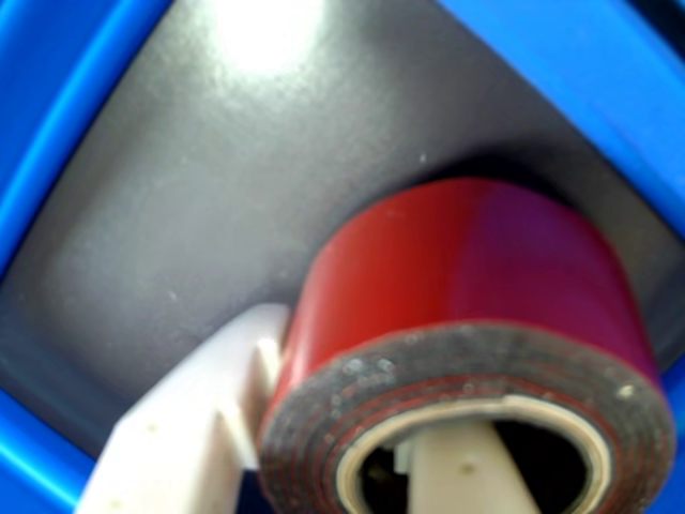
1. In this picture, how far from the camera is the spot at x=115, y=222?
1) 83 millimeters
2) 127 millimeters
3) 54 millimeters
2
2. In this picture, how far from the camera is the spot at x=353, y=76?
1) 103 millimeters
2) 62 millimeters
1
3. In this picture, how far from the camera is the spot at x=122, y=233?
1) 129 millimeters
2) 521 millimeters
3) 1048 millimeters
4) 259 millimeters
1
4. In this picture, how far from the camera is the spot at x=138, y=171?
1) 58 millimeters
2) 40 millimeters
3) 83 millimeters
4) 119 millimeters
4
5. In this picture, how far from the camera is the spot at x=155, y=154?
1) 117 millimeters
2) 55 millimeters
3) 80 millimeters
4) 171 millimeters
1
6. In this picture, how far from the camera is the spot at x=174, y=254?
1) 130 millimeters
2) 62 millimeters
3) 30 millimeters
1
